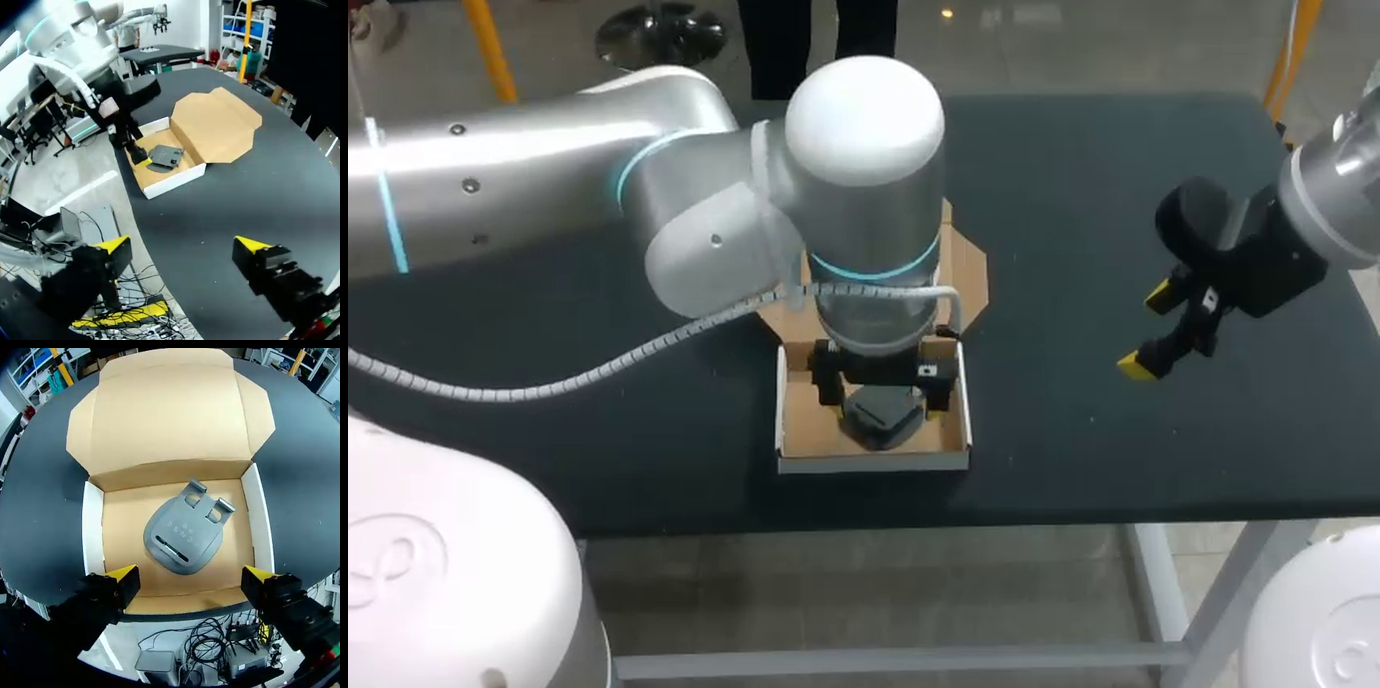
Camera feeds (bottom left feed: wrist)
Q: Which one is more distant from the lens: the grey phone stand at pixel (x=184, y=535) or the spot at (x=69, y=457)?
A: The spot at (x=69, y=457), I'd say.
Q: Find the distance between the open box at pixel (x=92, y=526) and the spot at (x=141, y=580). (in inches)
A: They're about 3.4 inches apart.
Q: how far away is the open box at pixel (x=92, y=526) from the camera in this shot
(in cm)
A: Roughly 16.2 centimetres from the viewpoint.
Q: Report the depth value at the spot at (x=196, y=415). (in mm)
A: I'd estimate 130 millimetres.
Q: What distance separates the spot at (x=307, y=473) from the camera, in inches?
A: That's 6.4 inches.
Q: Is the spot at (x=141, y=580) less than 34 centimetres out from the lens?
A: yes
